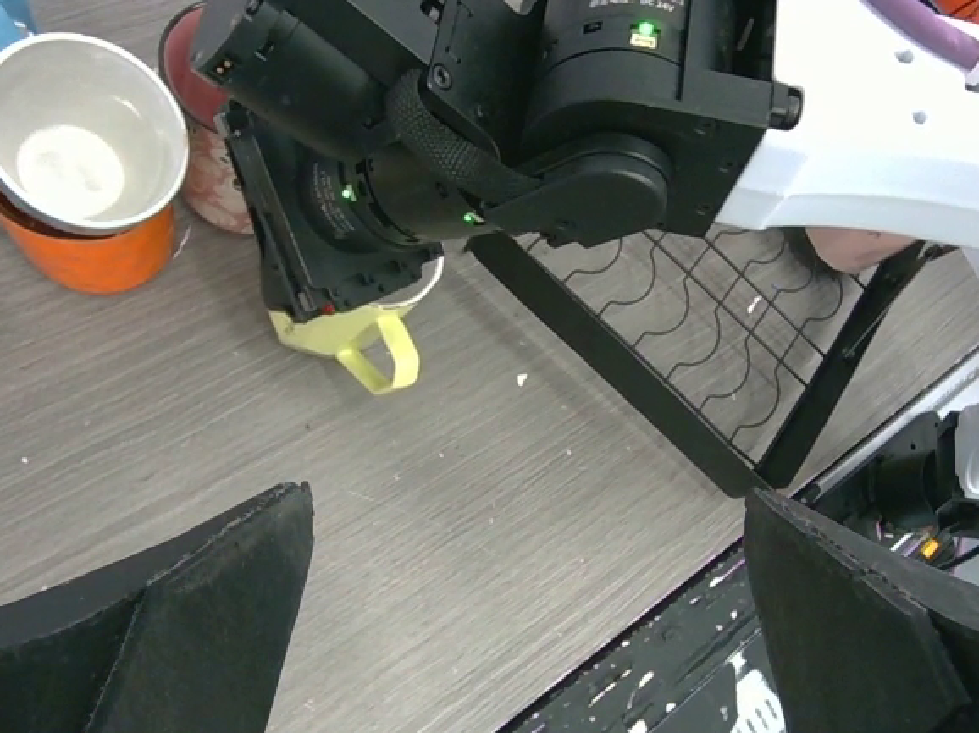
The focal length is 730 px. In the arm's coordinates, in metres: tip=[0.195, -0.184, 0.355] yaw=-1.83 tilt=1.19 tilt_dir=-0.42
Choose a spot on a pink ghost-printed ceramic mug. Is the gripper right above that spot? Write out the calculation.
Pink ghost-printed ceramic mug: at (212, 193)
Where the gripper would land: (329, 585)
Gap right in the picture ≈ -0.091 m
Gap up in the picture ≈ 0.220 m
Picture right, in the arm's axes = (cos(yaw), sin(yaw)) = (cos(-1.83), sin(-1.83)) = (-0.256, -0.967)
Picture up, in the arm's axes = (-sin(yaw), cos(yaw)) = (0.967, -0.256)
Move = gap right × picture right + gap up × picture up = -0.091 × (-0.256, -0.967) + 0.220 × (0.967, -0.256) = (0.236, 0.032) m
Target = tip + move = (0.195, -0.184) + (0.236, 0.032) = (0.431, -0.152) m
Distance to move = √(0.236² + 0.032²) = 0.238 m
Lined up (within 0.02 m)? 0.238 ≥ 0.02, so no
